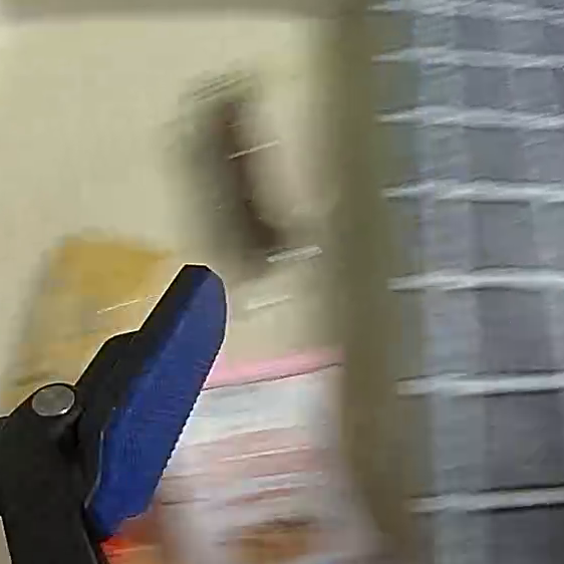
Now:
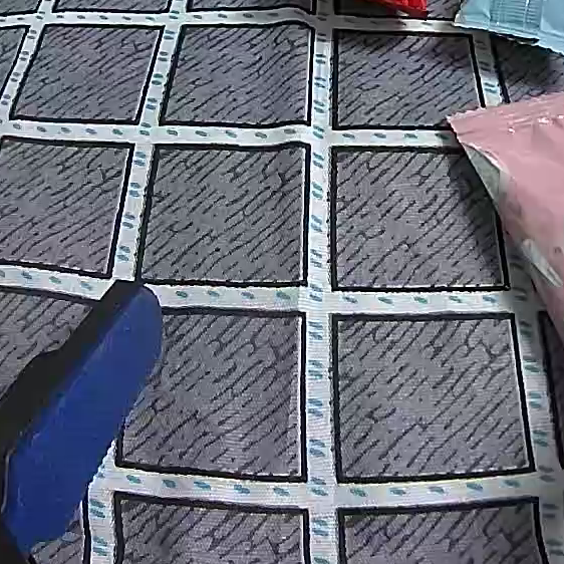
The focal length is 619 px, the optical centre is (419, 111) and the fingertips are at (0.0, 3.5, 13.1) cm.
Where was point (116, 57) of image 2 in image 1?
[502, 147]
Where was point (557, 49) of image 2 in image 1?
out of view
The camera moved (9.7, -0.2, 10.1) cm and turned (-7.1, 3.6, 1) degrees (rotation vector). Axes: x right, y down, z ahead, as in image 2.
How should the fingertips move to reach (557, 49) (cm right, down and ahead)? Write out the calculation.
Same point in image 1: out of view, so can't triangulate
Depth: about 15.3 cm
Right of the camera = (x - centre x) * depth / focal length = (557 - 419) * 15.3 / 619 = 3.4 cm
Down from the camera = (y - centre y) * depth / focal length = (49 - 111) * 15.3 / 619 = -1.5 cm
Offset = (right, down, depth) - fingertips = (3.4, -1.5, 15.3) - (0.0, 3.5, 13.1) = (3.4, -5.0, 2.2) cm
Would closing now pinch that exact spot? no
